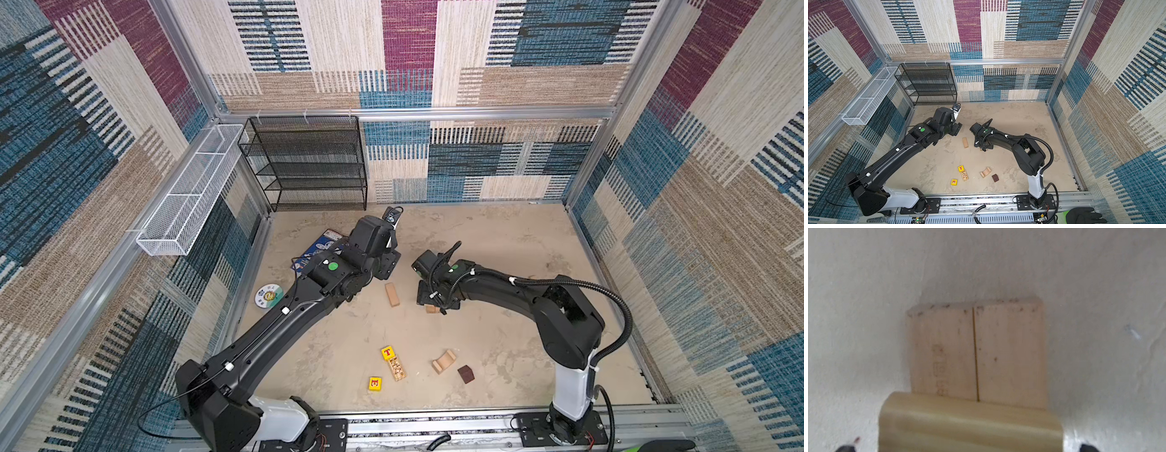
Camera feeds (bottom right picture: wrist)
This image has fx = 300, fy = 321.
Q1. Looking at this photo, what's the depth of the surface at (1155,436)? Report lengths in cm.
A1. 12.8

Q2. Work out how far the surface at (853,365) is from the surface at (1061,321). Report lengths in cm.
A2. 8.8

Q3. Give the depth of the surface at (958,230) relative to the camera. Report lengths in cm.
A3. 11.2

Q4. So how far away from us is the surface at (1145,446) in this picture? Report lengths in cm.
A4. 13.0

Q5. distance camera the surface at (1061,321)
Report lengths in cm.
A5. 11.9

